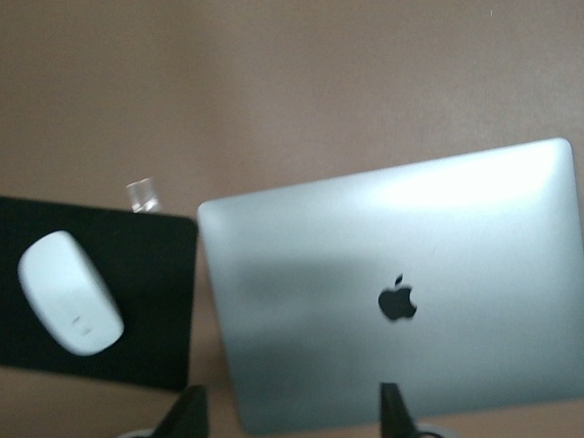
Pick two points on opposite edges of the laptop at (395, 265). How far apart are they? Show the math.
True size ≈ 21.0 cm
Edge pixels: (382, 169), (417, 416)
Size in the image = √((417 - 382)² + (416 - 169)²) = 249 px
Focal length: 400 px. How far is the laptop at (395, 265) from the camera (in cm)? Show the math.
Distance = focal length · true size / size in the image = 400 · 21.0 / 249 = 33.7 cm
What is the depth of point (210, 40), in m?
0.327
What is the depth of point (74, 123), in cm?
34.5
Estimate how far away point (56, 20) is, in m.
0.337
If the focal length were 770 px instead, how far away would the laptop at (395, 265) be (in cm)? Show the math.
Distance = focal length · true size / size in the image = 770 · 21.0 / 249 = 64.9 cm
